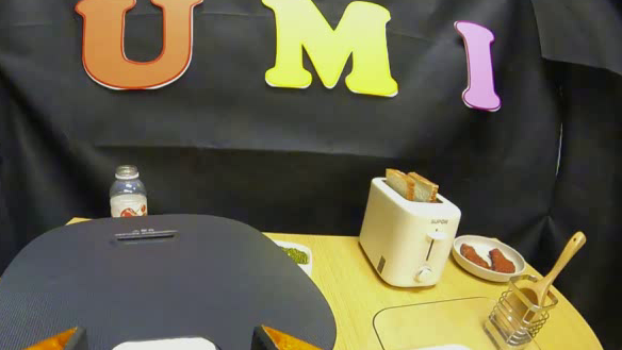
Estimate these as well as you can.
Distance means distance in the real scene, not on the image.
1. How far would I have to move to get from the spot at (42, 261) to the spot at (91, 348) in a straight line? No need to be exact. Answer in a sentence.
Going straight from the spot at (42, 261) to the spot at (91, 348) covers 96 mm.
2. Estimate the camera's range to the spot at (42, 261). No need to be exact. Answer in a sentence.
Seen from the camera, the spot at (42, 261) lies at a depth of 162 mm.
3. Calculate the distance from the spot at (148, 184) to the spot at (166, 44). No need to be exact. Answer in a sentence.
The distance from the spot at (148, 184) to the spot at (166, 44) is 401 mm.
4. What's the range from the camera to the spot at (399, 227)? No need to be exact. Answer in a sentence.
Seen from the camera, the spot at (399, 227) lies at a depth of 561 mm.
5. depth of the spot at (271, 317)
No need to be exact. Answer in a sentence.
In this image, the depth of the spot at (271, 317) is roughly 166 mm.
